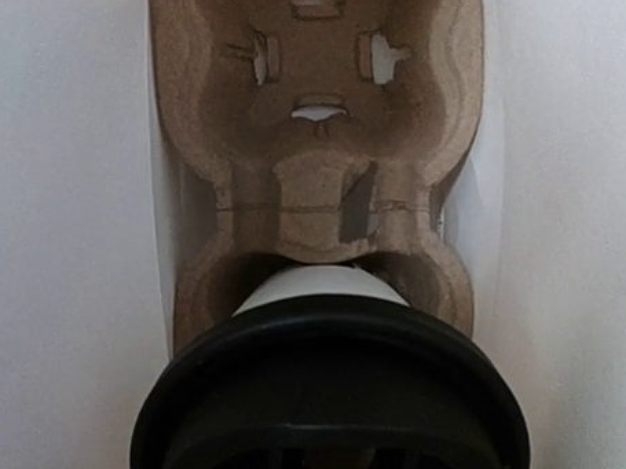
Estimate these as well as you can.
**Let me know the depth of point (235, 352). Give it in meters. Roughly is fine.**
0.09 m

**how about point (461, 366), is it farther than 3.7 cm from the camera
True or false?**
true

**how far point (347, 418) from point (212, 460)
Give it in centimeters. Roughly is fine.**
2 cm

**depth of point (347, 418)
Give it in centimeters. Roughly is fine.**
7 cm

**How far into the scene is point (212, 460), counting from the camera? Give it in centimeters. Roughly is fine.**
7 cm

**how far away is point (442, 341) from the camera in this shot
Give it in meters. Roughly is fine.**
0.09 m

